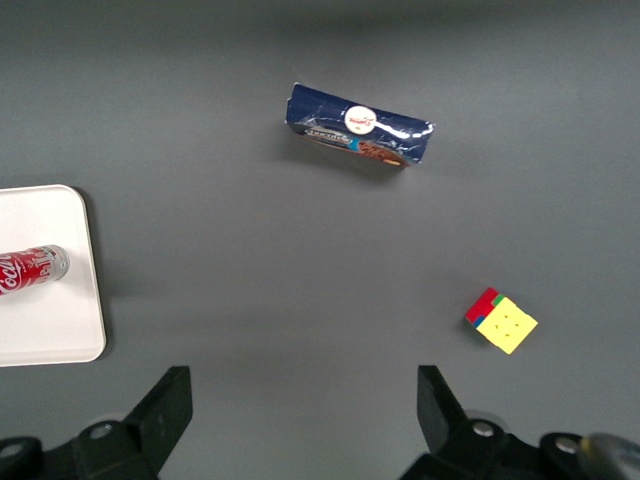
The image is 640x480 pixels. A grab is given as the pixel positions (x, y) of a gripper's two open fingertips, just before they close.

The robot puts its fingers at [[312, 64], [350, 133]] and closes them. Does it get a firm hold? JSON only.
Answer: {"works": false, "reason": "finger_hits_object"}

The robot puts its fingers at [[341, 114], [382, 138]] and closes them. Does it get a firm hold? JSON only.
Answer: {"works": false, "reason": "too_narrow"}

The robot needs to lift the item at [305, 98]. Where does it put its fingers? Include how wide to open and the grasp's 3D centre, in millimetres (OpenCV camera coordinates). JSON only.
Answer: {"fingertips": [[351, 150], [365, 100]], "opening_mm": 58, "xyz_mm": [39, -131, 440]}

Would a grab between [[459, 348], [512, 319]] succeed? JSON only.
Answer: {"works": false, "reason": "finger_hits_object"}

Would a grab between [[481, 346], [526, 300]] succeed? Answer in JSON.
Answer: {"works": true}

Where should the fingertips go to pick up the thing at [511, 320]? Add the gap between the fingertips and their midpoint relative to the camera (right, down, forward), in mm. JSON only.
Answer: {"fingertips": [[475, 338], [522, 301]], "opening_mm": 80, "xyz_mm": [239, 109, 525]}

